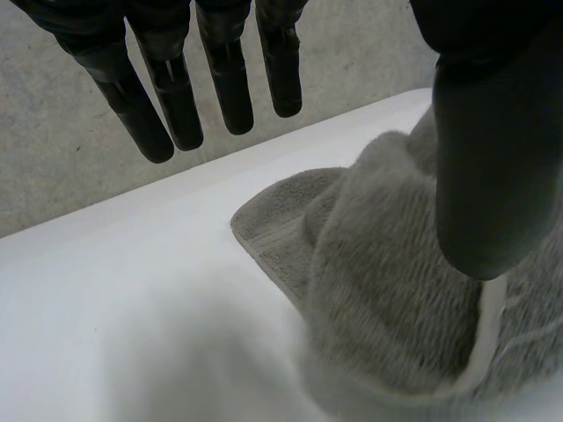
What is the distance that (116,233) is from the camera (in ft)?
1.481

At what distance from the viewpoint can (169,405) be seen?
0.628ft

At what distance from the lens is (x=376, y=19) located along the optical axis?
2.816 feet

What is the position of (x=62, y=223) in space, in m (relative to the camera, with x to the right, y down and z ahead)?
(-0.358, 0.016, 0.556)

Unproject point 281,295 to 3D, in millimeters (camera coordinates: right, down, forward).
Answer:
(0, 61, 256)

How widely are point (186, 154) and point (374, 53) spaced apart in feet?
1.810

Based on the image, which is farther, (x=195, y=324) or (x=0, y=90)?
(x=0, y=90)

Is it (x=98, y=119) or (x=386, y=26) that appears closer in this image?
(x=98, y=119)

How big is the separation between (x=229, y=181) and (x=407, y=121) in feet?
1.237

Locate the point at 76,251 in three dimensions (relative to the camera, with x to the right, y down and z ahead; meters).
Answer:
(-0.256, 0.046, 0.428)

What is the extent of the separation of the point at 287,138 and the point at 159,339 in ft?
1.903

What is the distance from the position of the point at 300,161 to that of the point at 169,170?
274 millimetres

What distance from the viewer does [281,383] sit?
189mm

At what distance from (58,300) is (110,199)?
1.106 feet

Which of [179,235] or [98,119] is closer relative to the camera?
[179,235]

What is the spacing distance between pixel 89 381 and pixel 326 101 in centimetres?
76.5

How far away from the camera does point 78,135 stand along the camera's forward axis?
1.924 feet

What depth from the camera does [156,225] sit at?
44.7 cm

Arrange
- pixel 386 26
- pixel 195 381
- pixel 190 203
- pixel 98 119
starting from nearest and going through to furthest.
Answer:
pixel 195 381 < pixel 190 203 < pixel 98 119 < pixel 386 26

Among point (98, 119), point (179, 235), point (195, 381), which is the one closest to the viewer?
point (195, 381)

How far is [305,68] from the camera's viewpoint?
2.582ft

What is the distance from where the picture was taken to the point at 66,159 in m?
0.585

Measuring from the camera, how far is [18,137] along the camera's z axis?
21.37 inches
